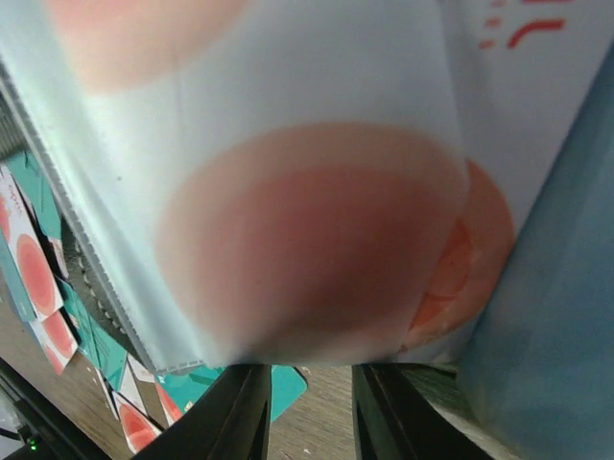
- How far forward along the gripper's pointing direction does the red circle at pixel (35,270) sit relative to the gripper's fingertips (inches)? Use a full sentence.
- Along where the gripper points, the separation between its tips and the red circle at pixel (35,270) is 5.1in.
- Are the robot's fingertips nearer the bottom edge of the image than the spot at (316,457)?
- No.
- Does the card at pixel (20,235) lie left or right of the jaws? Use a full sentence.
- With the gripper as reference, the card at pixel (20,235) sits to the left.
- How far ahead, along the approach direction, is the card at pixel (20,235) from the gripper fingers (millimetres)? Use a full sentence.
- The gripper's remaining advance to be level with the card at pixel (20,235) is 138mm.
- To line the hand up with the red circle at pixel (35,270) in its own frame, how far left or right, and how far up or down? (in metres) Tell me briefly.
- Go 0.175m to the left and 0.052m down.
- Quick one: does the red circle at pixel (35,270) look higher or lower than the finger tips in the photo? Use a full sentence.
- The red circle at pixel (35,270) is higher in the photo.
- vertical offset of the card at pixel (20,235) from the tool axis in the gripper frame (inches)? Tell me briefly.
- Move 1.2in down.
